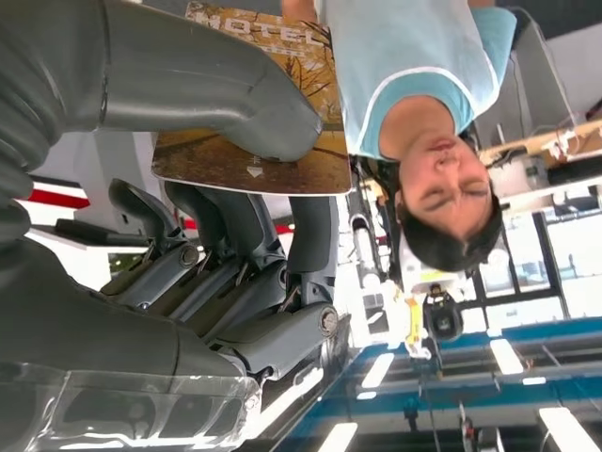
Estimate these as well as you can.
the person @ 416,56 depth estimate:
0.71 m.
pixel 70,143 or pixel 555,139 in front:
Pixel 70,143.
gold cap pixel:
Not visible.
